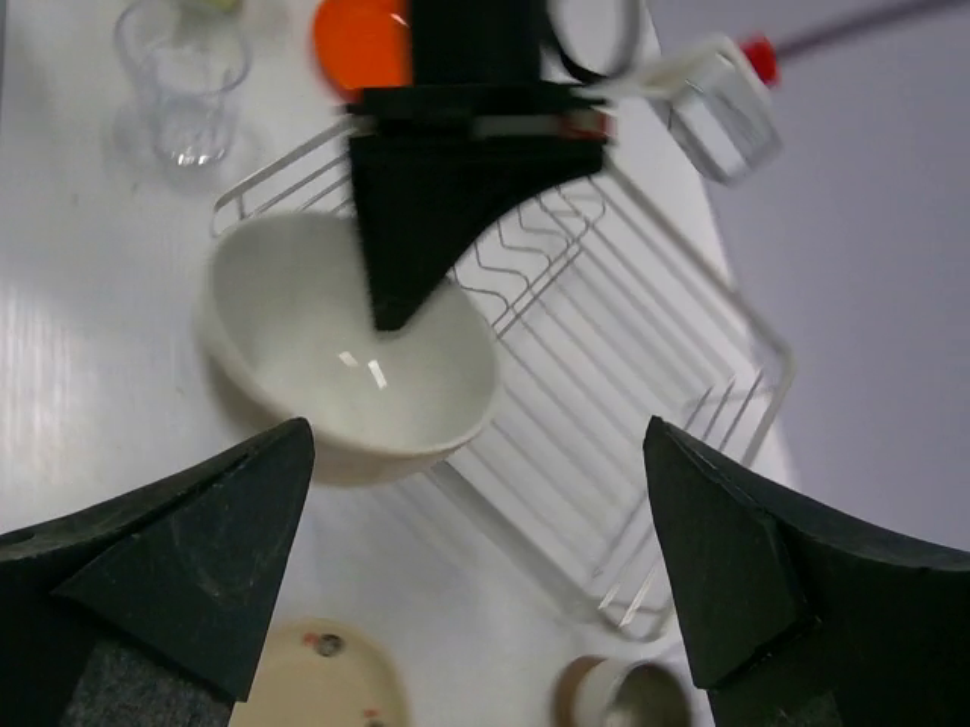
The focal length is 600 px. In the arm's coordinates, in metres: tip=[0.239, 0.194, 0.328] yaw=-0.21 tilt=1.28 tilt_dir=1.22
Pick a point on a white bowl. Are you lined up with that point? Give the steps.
White bowl: pixel (391, 402)
Where the gripper would land, going straight down: (396, 480)
Error right in the image ~ 0.007 m
Error up in the image ~ 0.042 m
Image right, in the arm's axes = (cos(yaw), sin(yaw)) = (cos(-0.21), sin(-0.21)) = (0.978, -0.208)
Image up, in the arm's axes = (-sin(yaw), cos(yaw)) = (0.208, 0.978)
Move = error right * image right + error up * image up = 0.007 * (0.978, -0.208) + 0.042 * (0.208, 0.978) = (0.016, 0.040) m
Target = tip + move = (0.239, 0.194) + (0.016, 0.040) = (0.255, 0.234) m
Length of the move = sqrt(0.016**2 + 0.040**2) = 0.043 m
Lined up (within 0.02 m)? 0.043 >= 0.02, so no
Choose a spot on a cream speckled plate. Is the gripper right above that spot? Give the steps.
Cream speckled plate: pixel (322, 674)
Where the gripper would land, going straight down: (396, 480)
Error right in the image ~ 0.024 m, after correcting for the viewing angle (in raw pixels, the point is left of the landing spot)
Error up in the image ~ -0.089 m
Image right, in the arm's axes = (cos(yaw), sin(yaw)) = (cos(-0.21), sin(-0.21)) = (0.978, -0.208)
Image up, in the arm's axes = (-sin(yaw), cos(yaw)) = (0.208, 0.978)
Move = error right * image right + error up * image up = 0.024 * (0.978, -0.208) + (-0.089) * (0.208, 0.978) = (0.005, -0.092) m
Target = tip + move = (0.239, 0.194) + (0.005, -0.092) = (0.244, 0.102) m
Length of the move = sqrt(0.005**2 + (-0.092)**2) = 0.092 m
Lined up (within 0.02 m)? 0.092 >= 0.02, so no
